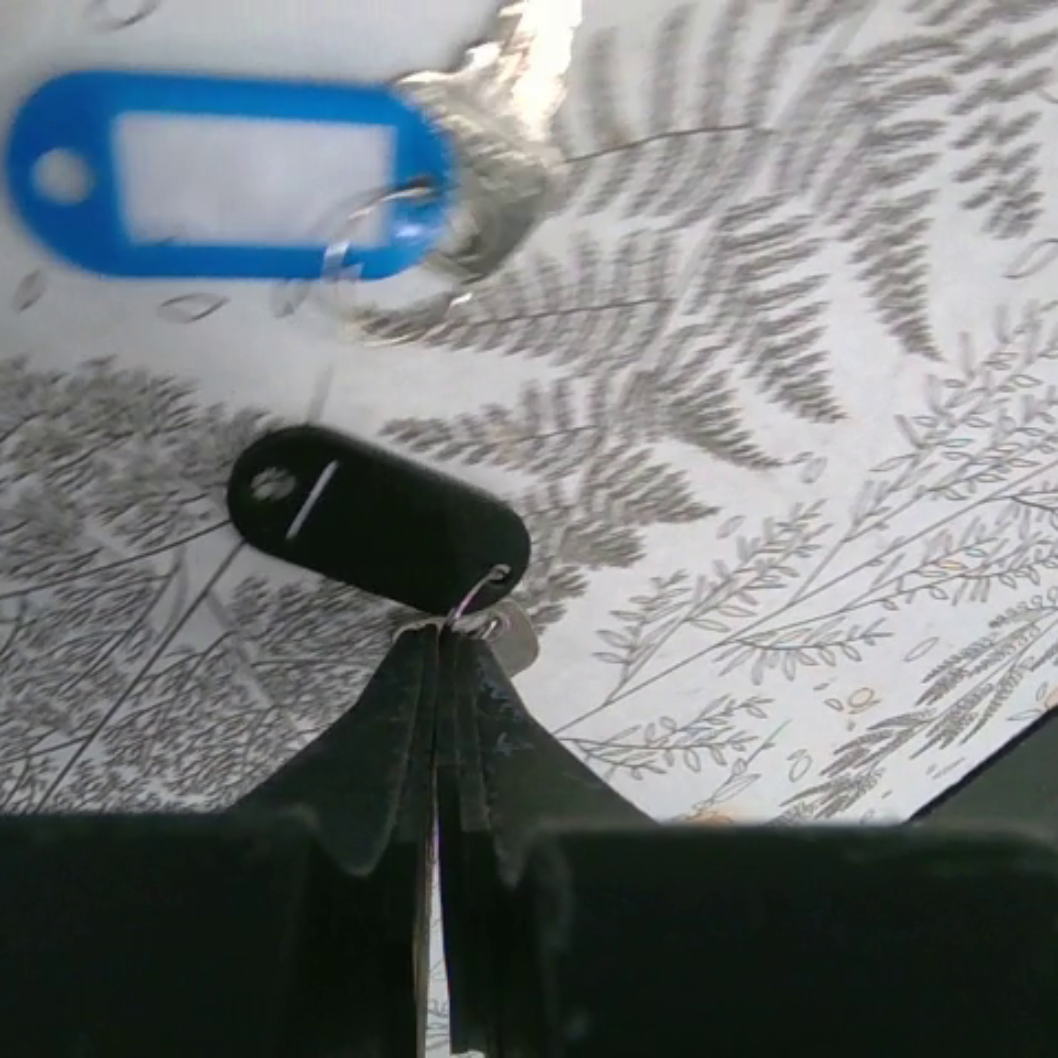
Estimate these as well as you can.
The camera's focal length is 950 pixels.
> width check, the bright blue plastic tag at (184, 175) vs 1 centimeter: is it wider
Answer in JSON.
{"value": true}
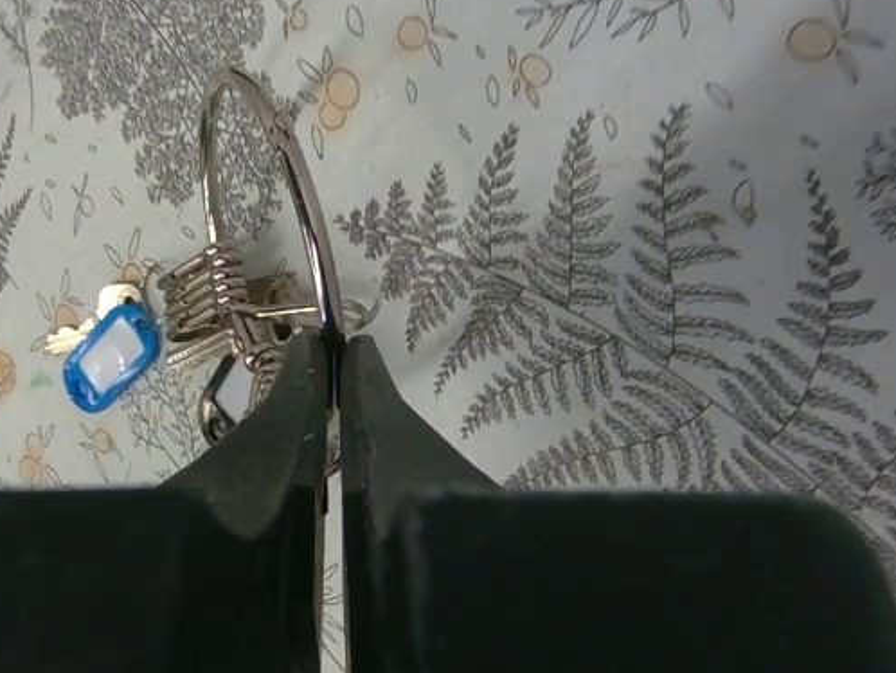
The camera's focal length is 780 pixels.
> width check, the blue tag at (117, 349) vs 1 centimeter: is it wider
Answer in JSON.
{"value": true}
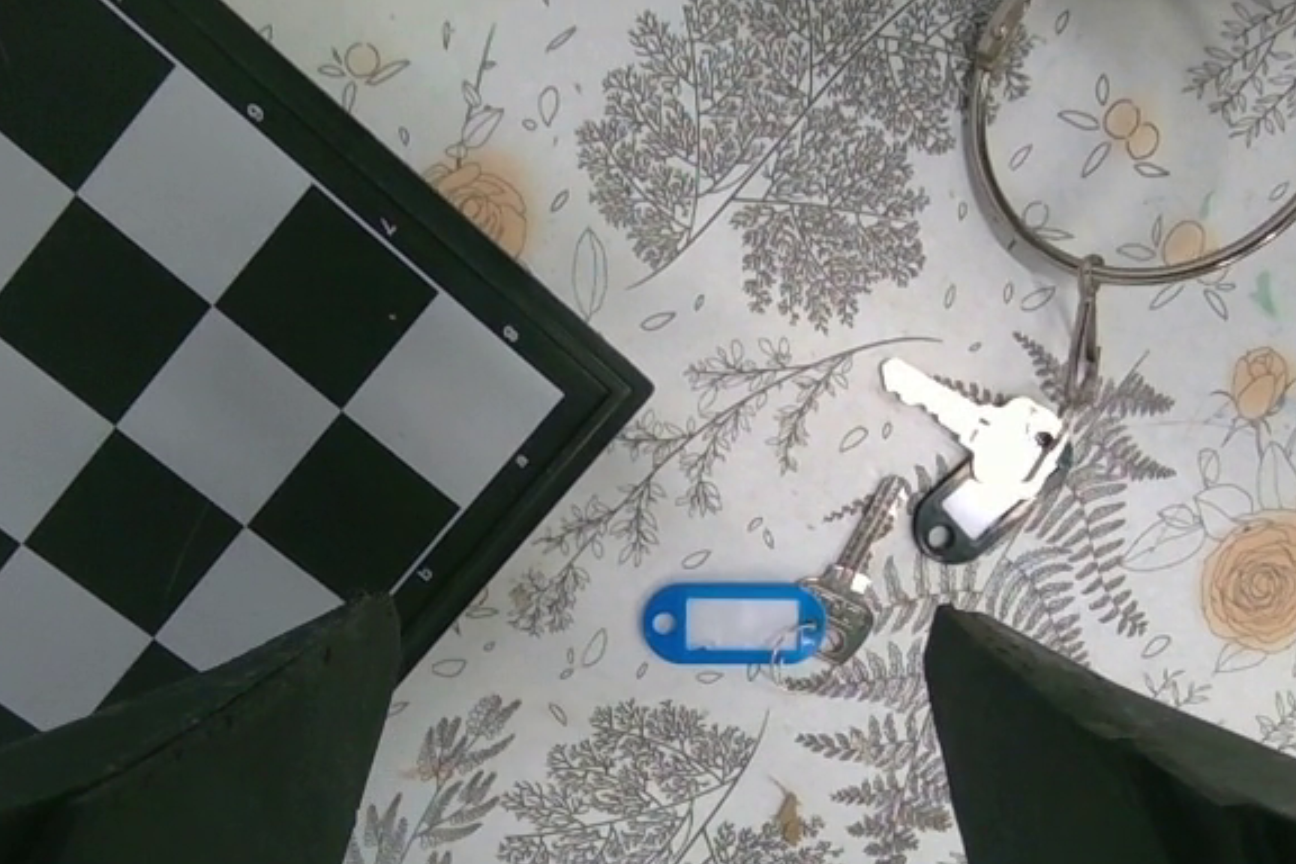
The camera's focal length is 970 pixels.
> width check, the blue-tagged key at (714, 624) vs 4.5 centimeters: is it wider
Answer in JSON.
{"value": false}
